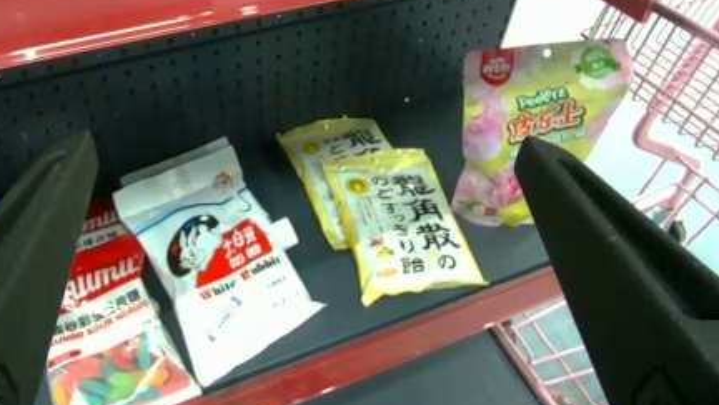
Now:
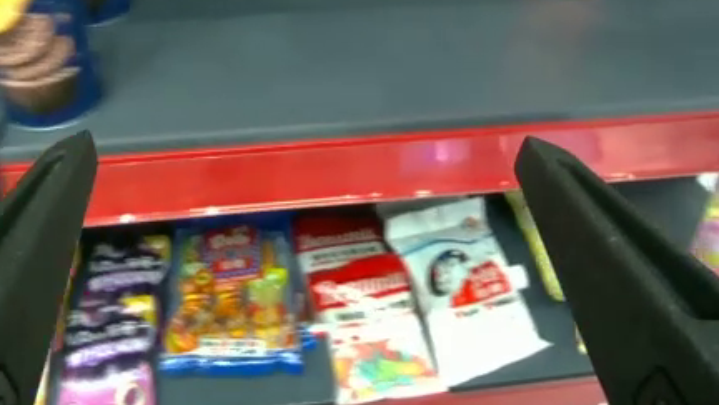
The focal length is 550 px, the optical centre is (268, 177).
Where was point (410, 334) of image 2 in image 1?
[148, 331]
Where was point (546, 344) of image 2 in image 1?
[320, 305]
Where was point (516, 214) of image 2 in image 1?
[290, 161]
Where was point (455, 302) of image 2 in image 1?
[202, 279]
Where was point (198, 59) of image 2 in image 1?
out of view
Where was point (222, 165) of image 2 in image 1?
out of view
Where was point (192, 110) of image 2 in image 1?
out of view
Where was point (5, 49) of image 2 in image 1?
out of view
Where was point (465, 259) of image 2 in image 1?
[215, 223]
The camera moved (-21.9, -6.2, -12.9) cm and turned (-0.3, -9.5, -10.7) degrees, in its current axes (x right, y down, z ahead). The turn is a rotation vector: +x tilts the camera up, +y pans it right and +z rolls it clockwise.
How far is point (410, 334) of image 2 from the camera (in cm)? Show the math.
In image 1: (148, 331)
Lens distortion: small
With the camera's turn undone = (148, 331) rotated by (0.3, 9.5, 10.7) degrees = (215, 308)
Shift in x = 215 - 410 = -195 px
Pixels from centre = 215 - 268 = -53 px
Depth = (focal length × move right - pixels from centre × move ahead) / shift = (550 × (-21.9) - (-53) × (-12.9)) / (-195) = (-12045 - 683.7) / (-195) = -12728.7 / (-195) = 65.3 cm
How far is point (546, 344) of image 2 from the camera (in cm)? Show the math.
In image 1: (320, 305)
Lens distortion: small
With the camera's turn undone = (320, 305) rotated by (0.3, 9.5, 10.7) degrees = (388, 322)
Shift in x = 388 - 546 = -158 px
Pixels from centre = 388 - 268 = 120 px
Depth = (focal length × move right - pixels from centre × move ahead) / shift = (550 × (-21.9) - 120 × (-12.9)) / (-158) = (-12045 - (-1548)) / (-158) = -10497 / (-158) = 66.4 cm
